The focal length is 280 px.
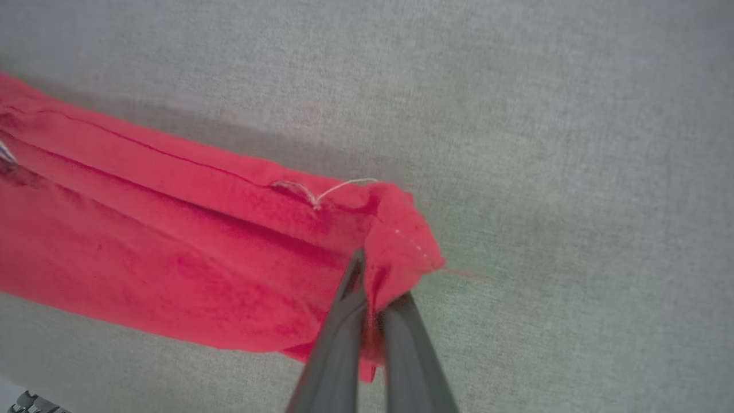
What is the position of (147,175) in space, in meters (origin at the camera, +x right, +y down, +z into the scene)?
(-0.126, -0.017, 0.158)

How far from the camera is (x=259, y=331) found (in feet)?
0.521

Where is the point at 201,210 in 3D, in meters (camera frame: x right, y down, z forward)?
(-0.094, 0.003, 0.159)

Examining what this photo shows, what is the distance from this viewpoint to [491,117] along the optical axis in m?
0.154

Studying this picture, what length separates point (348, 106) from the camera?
16.1 cm

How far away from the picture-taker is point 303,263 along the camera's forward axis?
0.152 metres

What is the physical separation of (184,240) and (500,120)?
0.189 metres

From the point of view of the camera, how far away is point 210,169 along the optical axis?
0.504 ft

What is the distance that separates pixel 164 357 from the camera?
0.180 metres

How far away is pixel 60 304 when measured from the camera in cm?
17.7

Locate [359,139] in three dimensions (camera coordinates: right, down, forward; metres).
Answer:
(-0.004, -0.037, 0.159)

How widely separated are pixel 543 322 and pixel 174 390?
23.3 cm

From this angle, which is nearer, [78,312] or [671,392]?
[671,392]

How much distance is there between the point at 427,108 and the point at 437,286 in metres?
0.098

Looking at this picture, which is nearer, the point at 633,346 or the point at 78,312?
the point at 633,346

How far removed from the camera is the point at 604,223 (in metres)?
0.147

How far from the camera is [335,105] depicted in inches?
6.36

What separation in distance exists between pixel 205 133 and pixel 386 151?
11.0 centimetres

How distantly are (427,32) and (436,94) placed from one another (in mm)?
38

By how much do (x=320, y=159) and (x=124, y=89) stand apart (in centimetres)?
14.0
